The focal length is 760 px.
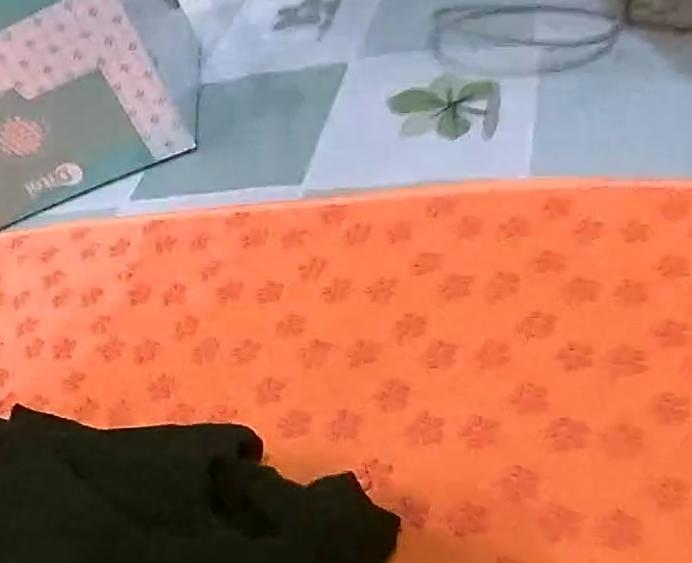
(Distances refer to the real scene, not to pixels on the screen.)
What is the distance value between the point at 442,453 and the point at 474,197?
0.115m

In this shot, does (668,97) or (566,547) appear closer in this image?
(566,547)

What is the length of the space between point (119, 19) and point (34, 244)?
12.7 centimetres

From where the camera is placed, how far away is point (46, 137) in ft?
1.202

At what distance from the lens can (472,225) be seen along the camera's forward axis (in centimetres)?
29.3

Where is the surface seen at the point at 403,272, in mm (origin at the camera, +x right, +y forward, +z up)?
(21, 288, 4)

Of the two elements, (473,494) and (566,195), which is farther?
(566,195)

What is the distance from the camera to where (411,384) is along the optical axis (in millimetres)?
252

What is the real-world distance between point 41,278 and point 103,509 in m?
0.194

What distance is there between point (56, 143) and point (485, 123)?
0.212m

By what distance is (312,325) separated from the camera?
28.2 cm

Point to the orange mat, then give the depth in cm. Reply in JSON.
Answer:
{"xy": [672, 446], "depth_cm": 21.1}

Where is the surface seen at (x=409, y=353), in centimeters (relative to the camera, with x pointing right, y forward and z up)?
(2.2, 26.1, -2.4)

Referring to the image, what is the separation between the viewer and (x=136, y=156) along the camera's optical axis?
0.384m

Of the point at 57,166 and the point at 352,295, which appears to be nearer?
the point at 352,295

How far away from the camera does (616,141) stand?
309mm

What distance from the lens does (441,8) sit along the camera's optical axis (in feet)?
1.392

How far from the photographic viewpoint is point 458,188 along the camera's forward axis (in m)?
0.311
